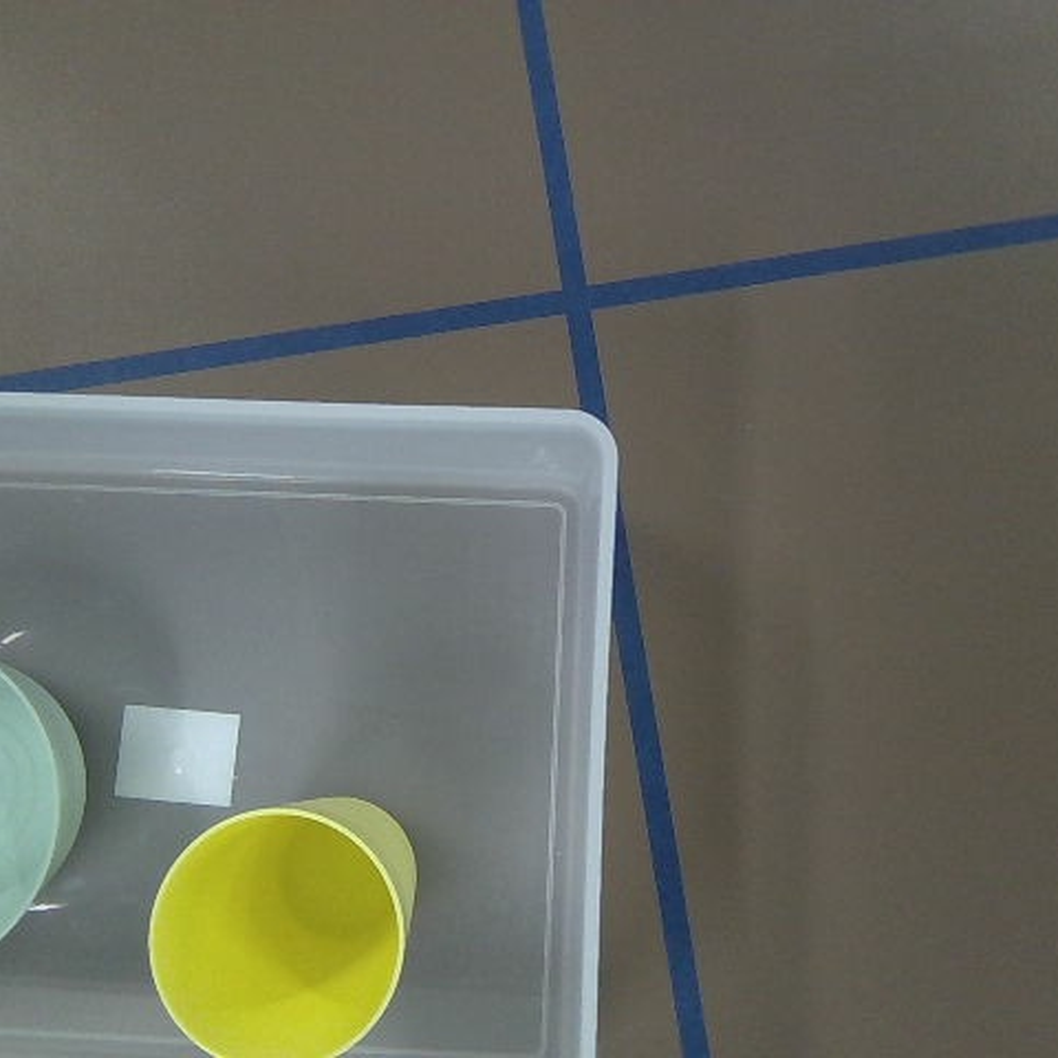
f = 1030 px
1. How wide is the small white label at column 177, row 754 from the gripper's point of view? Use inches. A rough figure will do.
Just about 2 in.
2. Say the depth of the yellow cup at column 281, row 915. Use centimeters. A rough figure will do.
About 38 cm from the camera.
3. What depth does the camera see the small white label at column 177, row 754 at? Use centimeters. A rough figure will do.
40 cm from the camera.
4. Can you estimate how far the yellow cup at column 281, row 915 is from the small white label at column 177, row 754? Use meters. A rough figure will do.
It's about 0.07 m.
